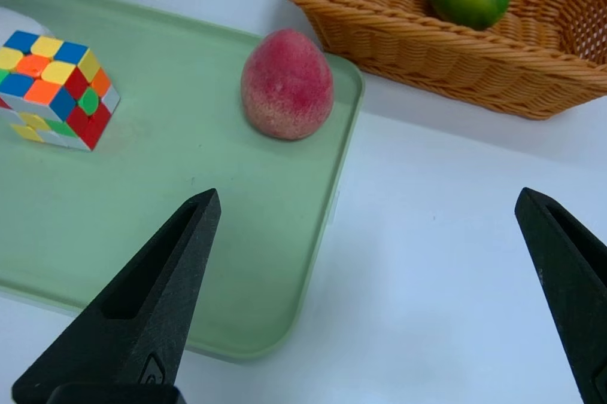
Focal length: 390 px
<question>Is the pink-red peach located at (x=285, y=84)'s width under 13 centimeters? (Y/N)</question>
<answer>Y</answer>
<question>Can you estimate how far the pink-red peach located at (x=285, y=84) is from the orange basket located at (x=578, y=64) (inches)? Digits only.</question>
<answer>8.0</answer>
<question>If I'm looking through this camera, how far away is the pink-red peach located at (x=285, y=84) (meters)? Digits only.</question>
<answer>0.265</answer>
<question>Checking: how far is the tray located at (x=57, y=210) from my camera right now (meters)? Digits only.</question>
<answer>0.279</answer>
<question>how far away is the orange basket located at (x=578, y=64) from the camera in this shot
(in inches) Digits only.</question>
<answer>10.5</answer>
